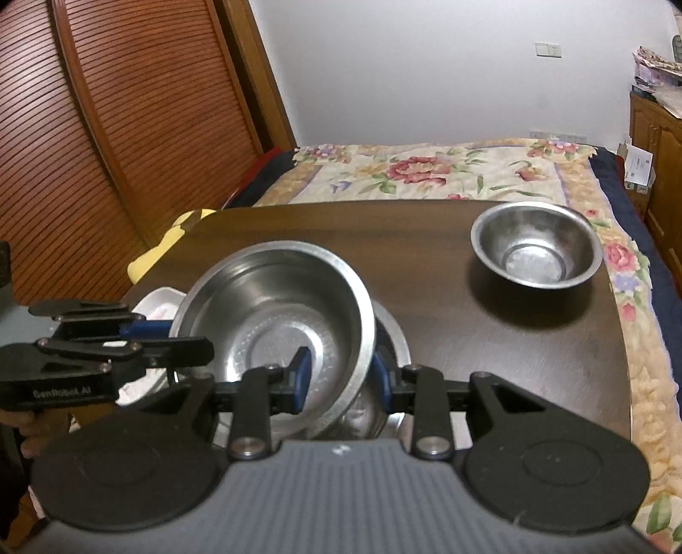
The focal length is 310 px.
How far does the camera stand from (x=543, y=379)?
0.192 m

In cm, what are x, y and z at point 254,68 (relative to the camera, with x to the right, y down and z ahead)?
(-64.2, -151.9, 182.2)

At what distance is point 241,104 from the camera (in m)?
1.196

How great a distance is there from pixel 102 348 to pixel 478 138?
2.196 m

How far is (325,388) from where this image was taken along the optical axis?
0.518 ft

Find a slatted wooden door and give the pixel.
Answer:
(107, 128)

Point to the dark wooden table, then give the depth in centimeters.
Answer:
[469,341], 23.7 centimeters

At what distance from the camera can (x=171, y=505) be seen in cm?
3.7

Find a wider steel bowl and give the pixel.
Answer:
(394,337)

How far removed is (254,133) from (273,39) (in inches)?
48.82

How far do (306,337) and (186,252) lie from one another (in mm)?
413

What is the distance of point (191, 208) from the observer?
3.521 feet

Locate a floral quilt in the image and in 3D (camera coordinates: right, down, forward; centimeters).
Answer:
(426,171), at (30.8, -40.9, 110.1)

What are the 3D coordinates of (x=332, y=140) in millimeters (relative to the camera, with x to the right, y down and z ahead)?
(-90, -1086, 2276)

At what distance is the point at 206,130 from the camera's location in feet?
3.496

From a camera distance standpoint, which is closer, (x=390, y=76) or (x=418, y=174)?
(x=418, y=174)

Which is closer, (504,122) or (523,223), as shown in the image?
(523,223)

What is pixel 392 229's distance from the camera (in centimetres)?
38.3

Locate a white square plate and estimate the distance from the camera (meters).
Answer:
[162, 301], 0.362 meters

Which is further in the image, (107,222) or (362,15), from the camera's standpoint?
(362,15)

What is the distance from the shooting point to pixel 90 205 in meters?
0.719

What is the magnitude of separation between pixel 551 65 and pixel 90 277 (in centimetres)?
245.3
